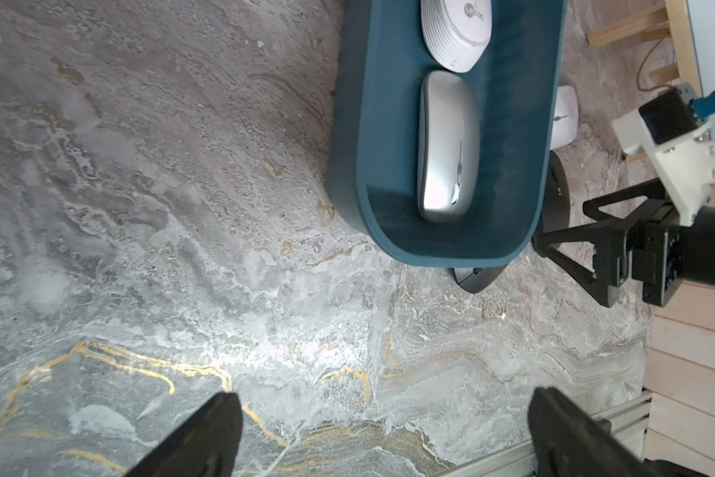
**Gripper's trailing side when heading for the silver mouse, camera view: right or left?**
left

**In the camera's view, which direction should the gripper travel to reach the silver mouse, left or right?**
right

